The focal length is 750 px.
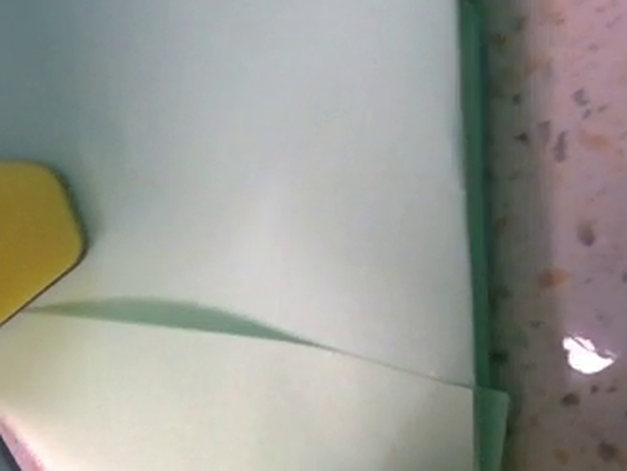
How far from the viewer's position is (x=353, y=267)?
0.095 meters

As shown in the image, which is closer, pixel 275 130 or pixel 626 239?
pixel 626 239

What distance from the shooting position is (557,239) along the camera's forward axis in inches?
3.18

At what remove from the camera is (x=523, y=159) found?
83mm

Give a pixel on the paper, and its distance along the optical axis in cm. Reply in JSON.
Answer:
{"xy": [206, 122], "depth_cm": 11.0}

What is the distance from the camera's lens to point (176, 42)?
4.40 inches

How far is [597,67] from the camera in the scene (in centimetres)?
7.5

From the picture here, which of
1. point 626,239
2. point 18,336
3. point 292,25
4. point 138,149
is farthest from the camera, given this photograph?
point 18,336

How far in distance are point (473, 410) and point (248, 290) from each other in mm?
39

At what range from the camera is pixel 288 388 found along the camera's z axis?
0.109 meters

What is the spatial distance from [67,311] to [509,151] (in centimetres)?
10.1

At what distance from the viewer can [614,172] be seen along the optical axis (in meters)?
0.074

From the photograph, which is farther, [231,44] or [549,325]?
[231,44]

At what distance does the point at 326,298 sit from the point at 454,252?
20 mm

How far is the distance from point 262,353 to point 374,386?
0.074ft

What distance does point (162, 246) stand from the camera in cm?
12.5

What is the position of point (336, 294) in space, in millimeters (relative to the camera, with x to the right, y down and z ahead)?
(3, 8, 98)

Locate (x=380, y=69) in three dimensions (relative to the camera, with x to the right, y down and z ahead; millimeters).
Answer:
(8, -19, 88)
